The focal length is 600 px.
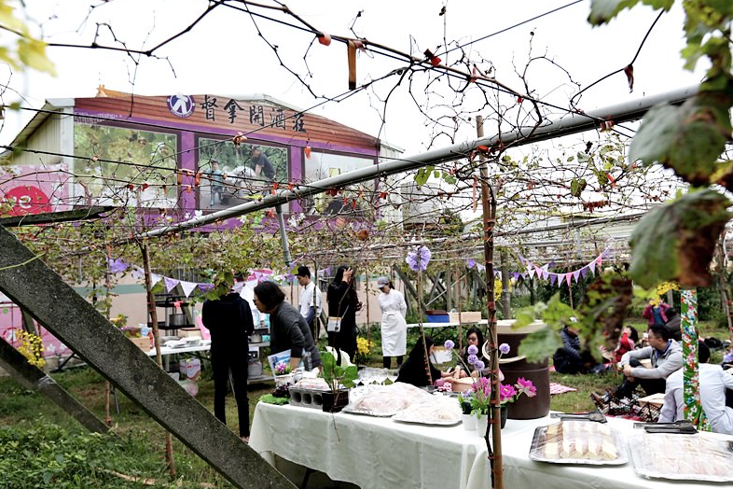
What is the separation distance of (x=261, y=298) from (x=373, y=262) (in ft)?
22.8

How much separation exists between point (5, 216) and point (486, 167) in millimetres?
4266

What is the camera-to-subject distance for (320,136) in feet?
51.6

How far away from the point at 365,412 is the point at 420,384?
1560 mm

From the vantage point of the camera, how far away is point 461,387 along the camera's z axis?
466cm

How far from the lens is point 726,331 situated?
13.0 meters

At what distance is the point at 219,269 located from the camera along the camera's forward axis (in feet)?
14.0

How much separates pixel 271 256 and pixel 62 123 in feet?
20.3

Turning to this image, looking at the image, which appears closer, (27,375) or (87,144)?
(27,375)

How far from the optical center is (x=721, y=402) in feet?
13.2

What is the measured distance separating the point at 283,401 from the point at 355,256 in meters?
5.51

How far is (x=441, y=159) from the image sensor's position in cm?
262

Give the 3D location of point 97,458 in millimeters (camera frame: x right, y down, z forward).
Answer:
(-2003, 1597, 4545)

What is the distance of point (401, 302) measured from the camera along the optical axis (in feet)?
30.7

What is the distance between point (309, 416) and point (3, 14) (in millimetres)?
3975

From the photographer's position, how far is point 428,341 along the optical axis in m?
10.3

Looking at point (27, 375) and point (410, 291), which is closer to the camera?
point (27, 375)

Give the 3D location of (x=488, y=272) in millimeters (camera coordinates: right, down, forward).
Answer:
(416, 97, 2049)

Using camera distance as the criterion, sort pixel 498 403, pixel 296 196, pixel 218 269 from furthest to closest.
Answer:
pixel 218 269
pixel 296 196
pixel 498 403

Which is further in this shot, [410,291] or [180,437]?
[410,291]

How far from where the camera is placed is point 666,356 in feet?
18.8

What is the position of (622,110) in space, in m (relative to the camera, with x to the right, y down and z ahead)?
(0.89, -0.47, 2.09)

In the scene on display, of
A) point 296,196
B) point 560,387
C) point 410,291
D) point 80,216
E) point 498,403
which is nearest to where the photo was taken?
point 498,403
